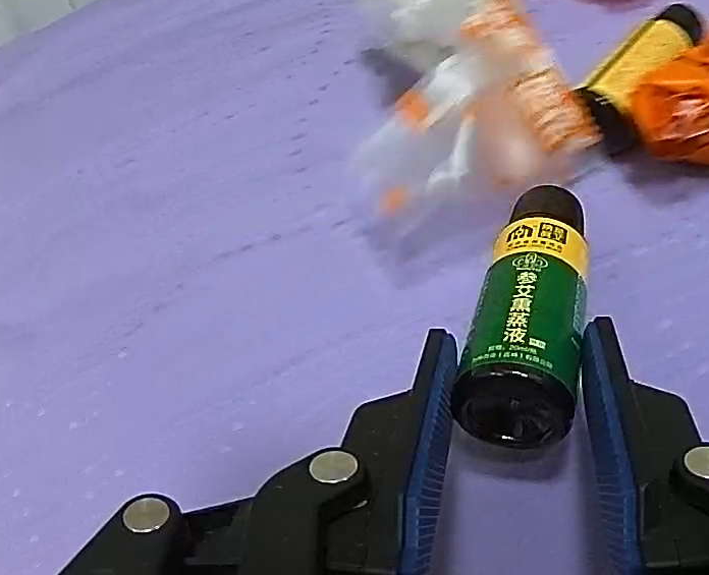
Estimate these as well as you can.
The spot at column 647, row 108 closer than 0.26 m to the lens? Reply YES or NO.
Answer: YES
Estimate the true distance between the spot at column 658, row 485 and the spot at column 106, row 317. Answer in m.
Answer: 0.168 m
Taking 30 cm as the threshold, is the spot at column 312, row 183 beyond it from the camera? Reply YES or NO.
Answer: NO
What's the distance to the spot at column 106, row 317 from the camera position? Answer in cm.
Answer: 19.1 cm
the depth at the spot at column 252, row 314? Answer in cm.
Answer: 17.7 cm
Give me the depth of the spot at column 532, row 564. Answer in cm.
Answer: 11.8 cm
